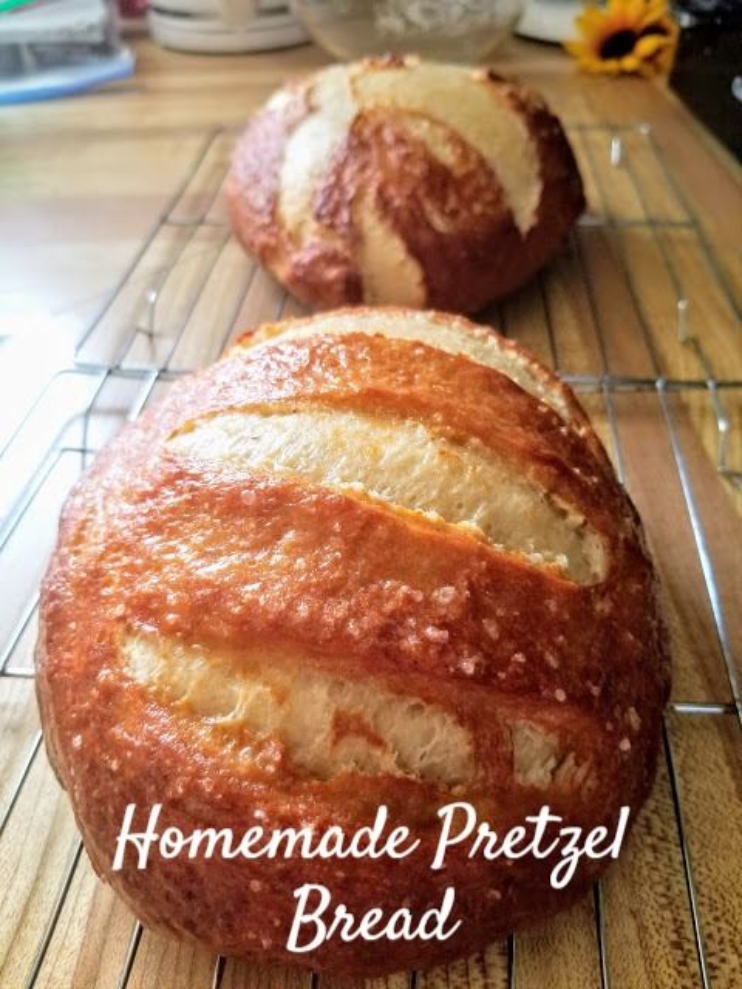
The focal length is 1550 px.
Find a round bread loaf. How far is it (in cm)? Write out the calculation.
Position in the image: (353, 628)
Endpoints: (130, 901), (557, 382)
Apparent size = √((557 − 130)² + (901 − 382)²) = 672 px
True size ≈ 19.0 cm
Depth = focal length × true size / apparent size = 1550 × 19.0 / 672 = 43.8 cm
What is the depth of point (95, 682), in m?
0.439
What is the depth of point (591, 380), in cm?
63.1
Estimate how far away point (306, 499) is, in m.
0.448
